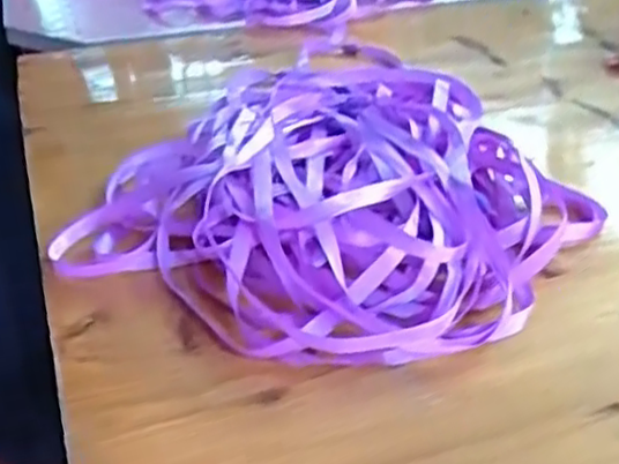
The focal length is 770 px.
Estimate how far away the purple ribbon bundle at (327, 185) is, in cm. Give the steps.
Opposite edges: (57, 234), (600, 230)
Physical size: about 32.5 cm
Apparent size = sqrt((600 - 57)^2 + (234 - 230)^2) = 543 px
Distance from the camera = focal length * physical size / apparent size = 770 * 32.5 / 543 = 46.1 cm
